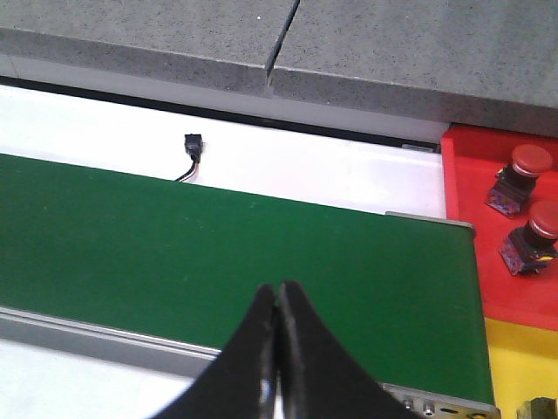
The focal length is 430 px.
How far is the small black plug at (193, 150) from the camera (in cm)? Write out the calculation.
True size ≈ 3.4 cm
Edges: (193, 134), (193, 161)
Size in pixels = 161 − 134 = 27 px
Distance from the camera = focal length × true size / size in pixels = 430 × 3.4 / 27 = 54.1 cm
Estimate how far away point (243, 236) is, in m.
0.366
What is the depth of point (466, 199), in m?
0.488
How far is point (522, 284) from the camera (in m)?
0.416
